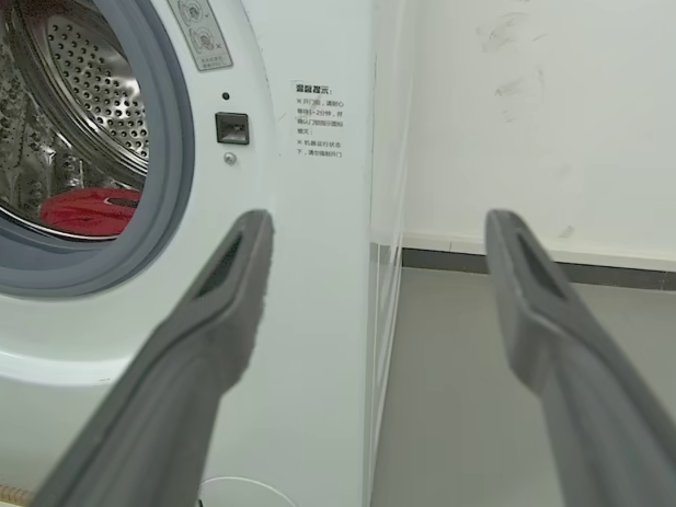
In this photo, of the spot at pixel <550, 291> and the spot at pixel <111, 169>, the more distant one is the spot at pixel <111, 169>.
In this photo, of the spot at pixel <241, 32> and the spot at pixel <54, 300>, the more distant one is the spot at pixel <54, 300>.
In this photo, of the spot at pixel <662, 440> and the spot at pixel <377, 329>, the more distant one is the spot at pixel <377, 329>.
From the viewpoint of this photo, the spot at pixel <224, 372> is 9.0 cm away.
